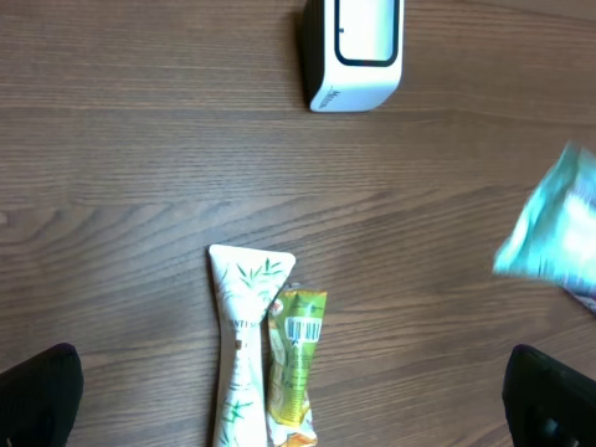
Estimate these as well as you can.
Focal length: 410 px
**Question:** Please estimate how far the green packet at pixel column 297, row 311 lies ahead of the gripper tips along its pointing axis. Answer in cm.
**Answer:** 21 cm

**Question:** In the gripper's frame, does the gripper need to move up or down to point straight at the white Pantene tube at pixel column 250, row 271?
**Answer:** down

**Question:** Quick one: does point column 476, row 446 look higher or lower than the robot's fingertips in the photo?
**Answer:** lower

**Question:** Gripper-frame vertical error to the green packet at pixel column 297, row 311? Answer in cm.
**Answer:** down 15 cm

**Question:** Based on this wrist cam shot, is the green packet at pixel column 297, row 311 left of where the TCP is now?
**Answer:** no

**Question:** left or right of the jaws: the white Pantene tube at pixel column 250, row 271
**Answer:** left

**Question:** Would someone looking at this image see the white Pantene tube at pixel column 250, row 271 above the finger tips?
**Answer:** yes

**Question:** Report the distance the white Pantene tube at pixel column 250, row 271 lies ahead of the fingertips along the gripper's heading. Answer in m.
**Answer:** 0.24 m

